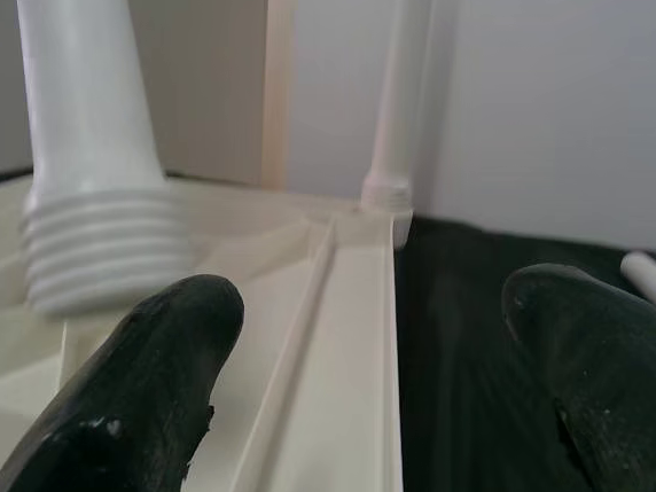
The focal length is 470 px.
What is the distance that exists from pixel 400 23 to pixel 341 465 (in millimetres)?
375

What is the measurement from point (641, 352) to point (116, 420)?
72 mm

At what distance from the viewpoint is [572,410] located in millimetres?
75

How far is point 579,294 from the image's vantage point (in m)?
0.081

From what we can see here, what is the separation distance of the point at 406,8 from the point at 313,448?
0.375m

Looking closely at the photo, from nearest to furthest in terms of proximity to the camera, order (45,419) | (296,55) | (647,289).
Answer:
1. (45,419)
2. (647,289)
3. (296,55)

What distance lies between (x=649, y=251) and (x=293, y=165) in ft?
1.329

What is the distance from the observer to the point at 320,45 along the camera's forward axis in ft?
1.755

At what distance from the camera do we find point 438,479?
0.193 m

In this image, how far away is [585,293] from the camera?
81mm

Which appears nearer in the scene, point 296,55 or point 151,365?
point 151,365

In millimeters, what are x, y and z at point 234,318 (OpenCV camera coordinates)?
(-19, 15, 95)

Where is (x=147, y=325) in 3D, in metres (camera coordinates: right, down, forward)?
(-0.029, 0.013, 0.075)

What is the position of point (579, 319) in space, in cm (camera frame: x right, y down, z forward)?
(4.2, 1.2, 7.6)

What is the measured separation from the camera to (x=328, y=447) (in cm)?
17.8

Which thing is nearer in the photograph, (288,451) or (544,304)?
(544,304)

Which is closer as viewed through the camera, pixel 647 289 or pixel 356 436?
pixel 356 436

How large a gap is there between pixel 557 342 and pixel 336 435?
12.7 cm

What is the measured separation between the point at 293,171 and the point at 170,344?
52.4 cm

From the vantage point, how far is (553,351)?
0.264ft

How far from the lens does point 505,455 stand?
211 millimetres

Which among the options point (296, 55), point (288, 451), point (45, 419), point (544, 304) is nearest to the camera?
point (45, 419)

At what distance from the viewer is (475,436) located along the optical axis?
222 millimetres
